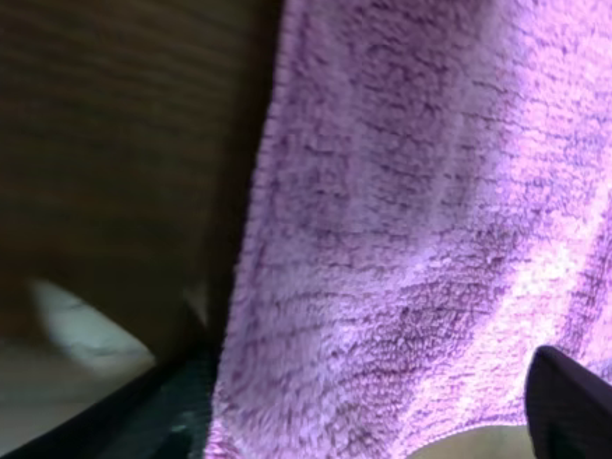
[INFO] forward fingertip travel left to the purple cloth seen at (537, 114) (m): 0.048
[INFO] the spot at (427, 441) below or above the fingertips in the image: below
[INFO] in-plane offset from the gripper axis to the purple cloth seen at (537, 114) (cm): right 4.6, then up 4.2
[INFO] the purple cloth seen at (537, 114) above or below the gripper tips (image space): above
